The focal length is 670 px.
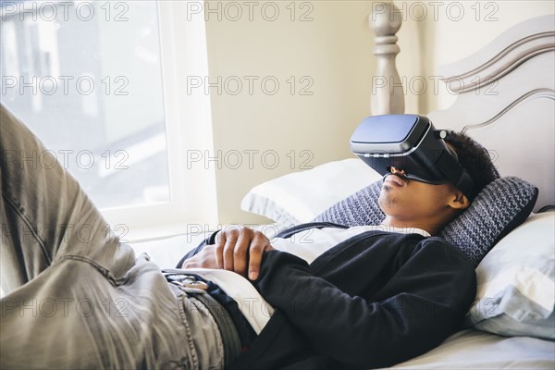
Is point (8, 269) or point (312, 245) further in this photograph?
point (312, 245)

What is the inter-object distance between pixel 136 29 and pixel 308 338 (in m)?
1.62

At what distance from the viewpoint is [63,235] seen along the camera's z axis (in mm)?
1108

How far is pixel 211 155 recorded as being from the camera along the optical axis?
7.84 ft

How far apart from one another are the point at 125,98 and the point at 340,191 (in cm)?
94

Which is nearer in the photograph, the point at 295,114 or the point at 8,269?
the point at 8,269

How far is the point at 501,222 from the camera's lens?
4.56 ft

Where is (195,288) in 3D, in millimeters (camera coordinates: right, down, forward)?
(-146, 184, 1199)

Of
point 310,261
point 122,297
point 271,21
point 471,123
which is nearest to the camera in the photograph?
point 122,297

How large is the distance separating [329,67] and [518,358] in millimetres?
1592

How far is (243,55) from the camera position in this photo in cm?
236

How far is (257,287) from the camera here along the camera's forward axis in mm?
1224

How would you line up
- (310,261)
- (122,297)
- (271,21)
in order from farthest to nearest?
(271,21)
(310,261)
(122,297)

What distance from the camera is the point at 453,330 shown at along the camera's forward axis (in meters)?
1.28

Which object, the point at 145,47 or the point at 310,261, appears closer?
the point at 310,261

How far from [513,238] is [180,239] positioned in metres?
0.98

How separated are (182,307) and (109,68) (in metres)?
1.51

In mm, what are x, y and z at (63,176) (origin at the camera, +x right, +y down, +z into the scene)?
(-362, -15, 1138)

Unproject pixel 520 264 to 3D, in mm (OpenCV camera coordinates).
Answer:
(436, 142, 1211)

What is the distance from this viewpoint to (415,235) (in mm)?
1384

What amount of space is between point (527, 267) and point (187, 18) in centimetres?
163

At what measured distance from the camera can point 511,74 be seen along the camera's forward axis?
1.80 metres

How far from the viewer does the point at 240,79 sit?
2369 millimetres
